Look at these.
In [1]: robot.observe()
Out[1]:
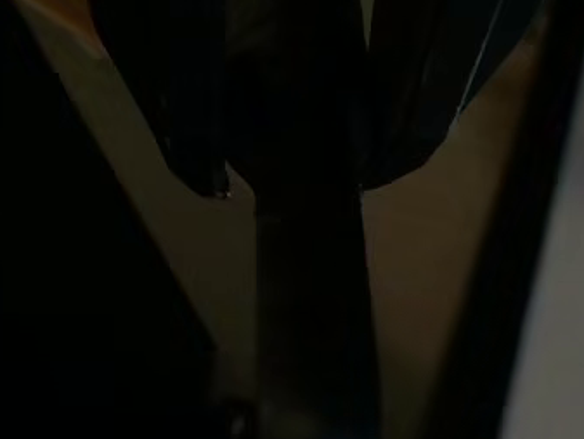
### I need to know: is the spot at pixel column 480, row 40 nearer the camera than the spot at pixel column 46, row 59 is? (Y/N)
Y

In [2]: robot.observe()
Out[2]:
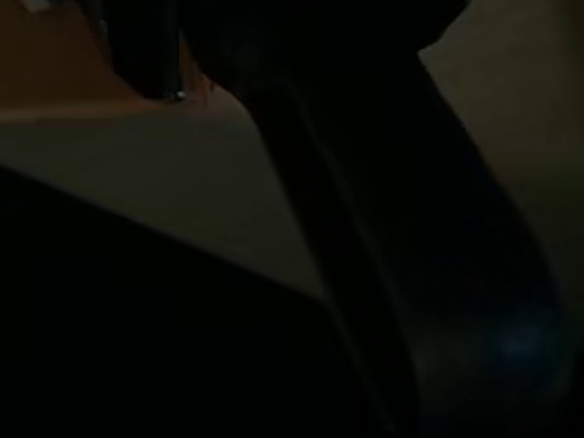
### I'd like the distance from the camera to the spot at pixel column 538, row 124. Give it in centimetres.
97.6 centimeters

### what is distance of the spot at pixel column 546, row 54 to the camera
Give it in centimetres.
89.6 centimeters

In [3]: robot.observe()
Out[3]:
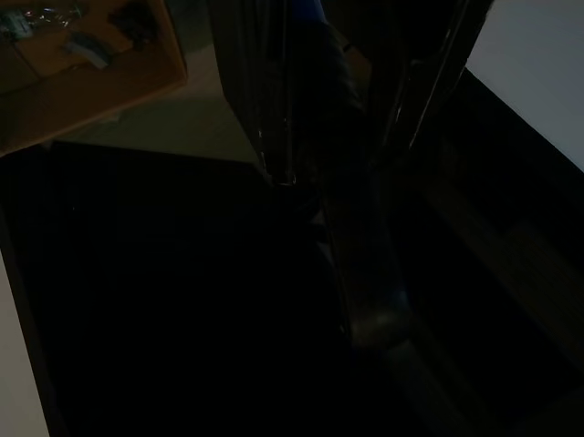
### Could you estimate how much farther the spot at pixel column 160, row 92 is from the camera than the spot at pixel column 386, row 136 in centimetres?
69.3 centimeters

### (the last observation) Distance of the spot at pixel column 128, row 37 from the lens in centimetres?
75.2 centimeters

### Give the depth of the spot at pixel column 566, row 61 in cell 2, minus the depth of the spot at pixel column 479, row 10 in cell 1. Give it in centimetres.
83.2 centimeters

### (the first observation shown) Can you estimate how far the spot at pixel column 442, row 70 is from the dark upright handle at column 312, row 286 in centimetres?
3.1 centimeters

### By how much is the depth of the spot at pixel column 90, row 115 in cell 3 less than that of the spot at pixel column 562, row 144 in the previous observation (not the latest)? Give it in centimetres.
25.8 centimeters

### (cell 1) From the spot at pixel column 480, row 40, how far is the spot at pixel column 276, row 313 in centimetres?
3.7 centimeters

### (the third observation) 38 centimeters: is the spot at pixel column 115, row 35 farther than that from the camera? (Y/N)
Y

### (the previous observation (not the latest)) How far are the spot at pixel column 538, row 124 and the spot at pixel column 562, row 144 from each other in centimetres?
5.1 centimeters

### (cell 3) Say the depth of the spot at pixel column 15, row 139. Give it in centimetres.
71.4 centimeters

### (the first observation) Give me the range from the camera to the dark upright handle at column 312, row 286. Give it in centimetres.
7.5 centimeters

